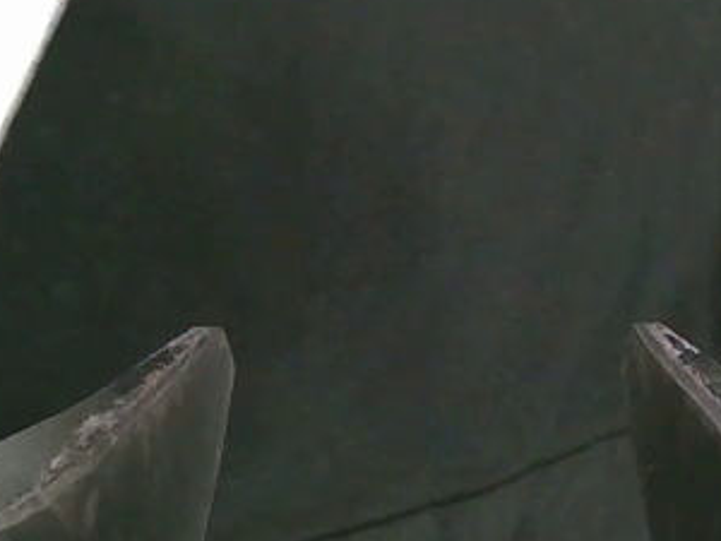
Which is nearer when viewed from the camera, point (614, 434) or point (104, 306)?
point (104, 306)

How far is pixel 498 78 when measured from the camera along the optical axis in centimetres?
23.0

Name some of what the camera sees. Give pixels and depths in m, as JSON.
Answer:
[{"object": "sleeve", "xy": [426, 138], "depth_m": 0.222}]

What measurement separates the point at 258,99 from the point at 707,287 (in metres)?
0.134

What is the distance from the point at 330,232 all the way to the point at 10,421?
0.251 feet

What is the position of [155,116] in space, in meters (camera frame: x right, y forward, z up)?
(-0.043, 0.198, 0.033)

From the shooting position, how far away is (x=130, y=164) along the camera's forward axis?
19.6cm

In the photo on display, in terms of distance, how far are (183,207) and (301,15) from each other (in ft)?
0.168

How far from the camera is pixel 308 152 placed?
0.210 meters

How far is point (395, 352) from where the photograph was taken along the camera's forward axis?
21.9 cm

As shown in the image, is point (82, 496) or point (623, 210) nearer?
point (82, 496)

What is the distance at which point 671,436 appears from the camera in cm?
12.2

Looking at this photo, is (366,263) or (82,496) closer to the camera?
(82,496)

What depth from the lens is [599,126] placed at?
24.1 centimetres

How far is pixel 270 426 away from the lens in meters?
0.208

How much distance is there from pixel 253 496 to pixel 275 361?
0.029 meters

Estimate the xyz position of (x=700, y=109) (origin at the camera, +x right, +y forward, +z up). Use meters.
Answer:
(0.096, 0.253, 0.046)

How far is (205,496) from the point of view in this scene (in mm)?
141
